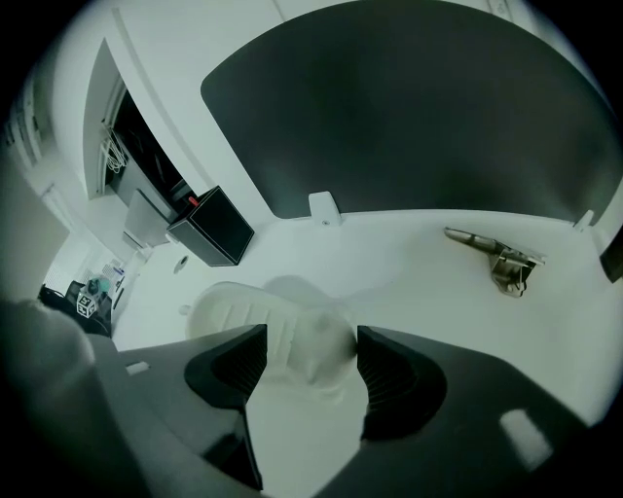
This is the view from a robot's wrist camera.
the surface at (289, 227) range from camera (meters) ... 0.253
the surface at (243, 224) range from camera (meters) ... 0.260
the surface at (440, 253) range from camera (meters) ... 0.138
the surface at (360, 149) range from camera (meters) ... 0.130
the surface at (348, 231) range from camera (meters) ... 0.202
the surface at (280, 251) range from camera (meters) ... 0.226
viewer distance to the surface at (364, 265) (meters) ... 0.165
the surface at (280, 251) / the surface at (243, 224) distance (meters) ... 0.100
